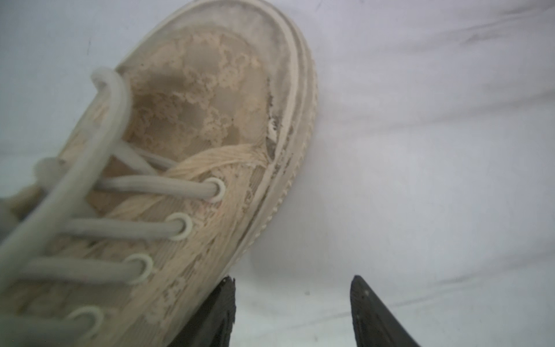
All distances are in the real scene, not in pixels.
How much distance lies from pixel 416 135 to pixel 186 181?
0.129 metres

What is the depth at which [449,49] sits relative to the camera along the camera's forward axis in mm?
126

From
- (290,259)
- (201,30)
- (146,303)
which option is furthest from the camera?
(290,259)

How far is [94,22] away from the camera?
0.129 meters

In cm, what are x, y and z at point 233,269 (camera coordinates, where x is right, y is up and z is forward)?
(-3.0, -5.1, 11.2)

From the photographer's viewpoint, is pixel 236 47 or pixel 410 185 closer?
pixel 236 47

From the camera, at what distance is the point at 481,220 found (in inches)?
4.47

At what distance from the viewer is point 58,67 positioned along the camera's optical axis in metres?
0.124

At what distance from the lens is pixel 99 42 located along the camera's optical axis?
0.127 m

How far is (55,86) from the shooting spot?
123mm

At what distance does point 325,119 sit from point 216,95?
64 millimetres

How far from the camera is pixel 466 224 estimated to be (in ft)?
0.372

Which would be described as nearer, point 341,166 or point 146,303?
point 146,303

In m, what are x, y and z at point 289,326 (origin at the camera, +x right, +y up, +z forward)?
(0.002, -0.080, 0.108)

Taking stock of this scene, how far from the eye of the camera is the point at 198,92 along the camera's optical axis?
0.095 meters

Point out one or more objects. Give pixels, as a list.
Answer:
- beige lace-patterned sneaker (192, 120)

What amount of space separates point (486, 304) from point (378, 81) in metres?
0.135

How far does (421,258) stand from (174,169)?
0.136m
